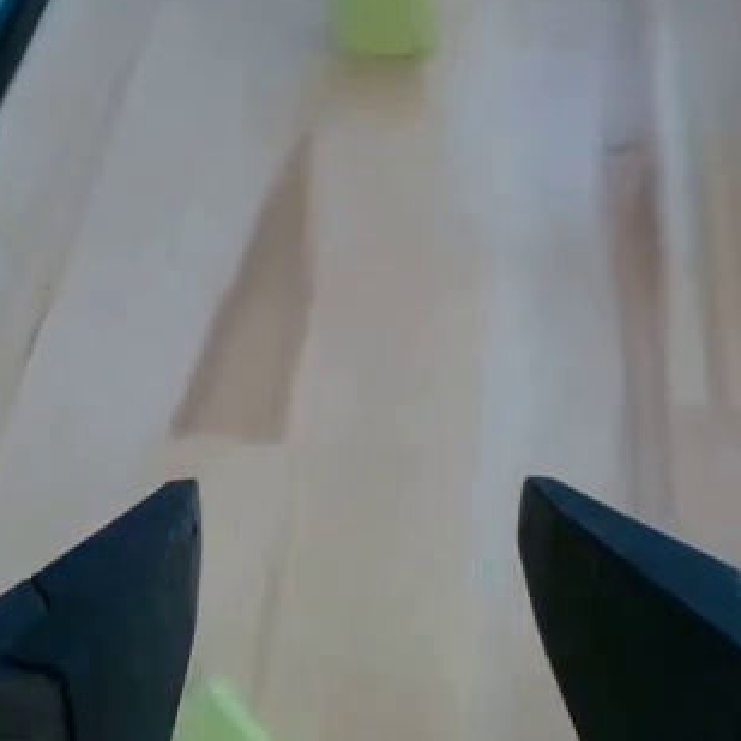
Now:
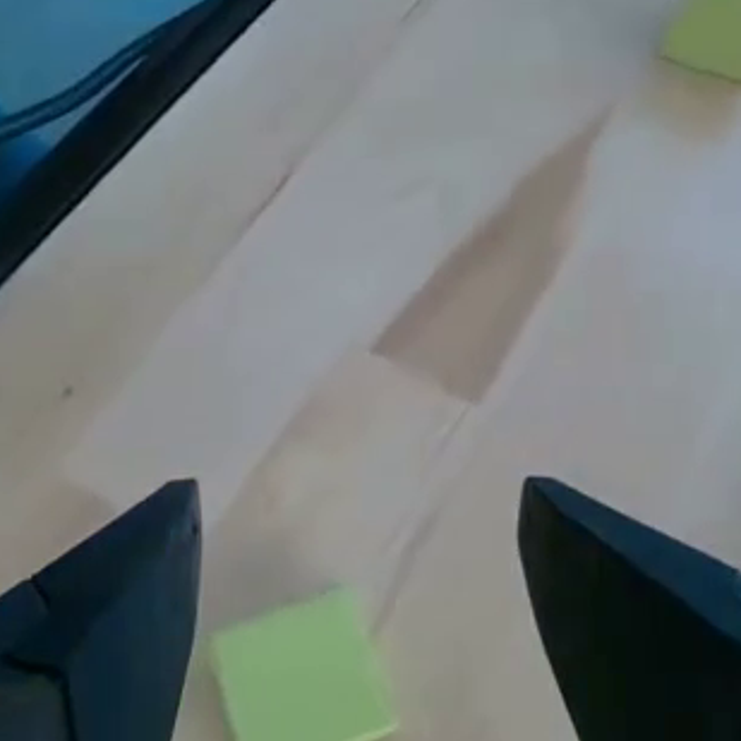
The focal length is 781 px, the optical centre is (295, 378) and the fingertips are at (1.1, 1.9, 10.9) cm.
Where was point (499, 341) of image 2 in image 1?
[285, 375]
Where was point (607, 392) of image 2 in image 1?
[394, 383]
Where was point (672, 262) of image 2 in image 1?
[411, 238]
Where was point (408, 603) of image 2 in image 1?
[278, 664]
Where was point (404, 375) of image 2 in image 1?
[209, 442]
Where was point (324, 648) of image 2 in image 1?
out of view
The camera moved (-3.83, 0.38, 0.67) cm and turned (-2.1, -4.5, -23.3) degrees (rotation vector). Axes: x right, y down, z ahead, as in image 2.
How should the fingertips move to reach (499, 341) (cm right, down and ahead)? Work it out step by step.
Match in image 1: (285, 375)
Lens distortion: small
Without the rotation = (285, 375) rotated by (2.1, 4.5, 23.3) degrees = (353, 356)
Parallax in x = 353 - 499 = -146 px
Pixels from centre = 353 - 295 = 58 px
Depth = (focal length * move right - pixels from centre * move ahead) / parallax = (781 * (-3.83) - 58 * 0.67) / (-146) = (-2991.23 - 38.86) / (-146) = -3030.09 / (-146) = 20.8 cm
Right of the camera = (x - centre x) * depth / focal length = (499 - 295) * 20.8 / 781 = 5.4 cm
Down from the camera = (y - centre y) * depth / focal length = (341 - 378) * 20.8 / 781 = -1.0 cm
Offset = (right, down, depth) - fingertips = (5.4, -1.0, 20.8) - (1.1, 1.9, 10.9) = (4.3, -2.9, 9.9) cm
Between the fingers? no
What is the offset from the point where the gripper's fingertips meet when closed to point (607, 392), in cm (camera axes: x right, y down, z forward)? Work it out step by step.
Match in image 1: (394, 383)
Lens distortion: small
Without the rotation = (394, 383) rotated by (2.1, 4.5, 23.3) degrees = (451, 407)
Parallax in x = 451 - 607 = -156 px
Pixels from centre = 451 - 295 = 156 px
Depth = (focal length * move right - pixels from centre * move ahead) / parallax = (781 * (-3.83) - 156 * 0.67) / (-156) = (-2991.23 - 104.52) / (-156) = -3095.75 / (-156) = 19.8 cm
Right of the camera = (x - centre x) * depth / focal length = (607 - 295) * 19.8 / 781 = 7.9 cm
Down from the camera = (y - centre y) * depth / focal length = (392 - 378) * 19.8 / 781 = 0.4 cm
Offset = (right, down, depth) - fingertips = (7.9, 0.4, 19.8) - (1.1, 1.9, 10.9) = (6.8, -1.5, 8.9) cm
Between the fingers? no
